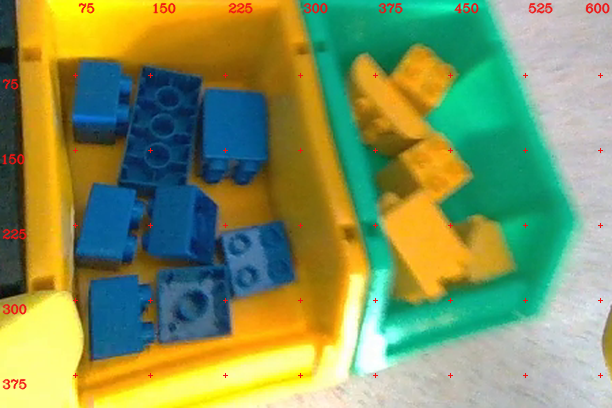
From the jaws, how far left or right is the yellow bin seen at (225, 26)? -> Left: 6 cm.
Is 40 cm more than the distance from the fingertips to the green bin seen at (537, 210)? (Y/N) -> Y.
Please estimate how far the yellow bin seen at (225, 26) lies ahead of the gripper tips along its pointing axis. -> 18 cm.
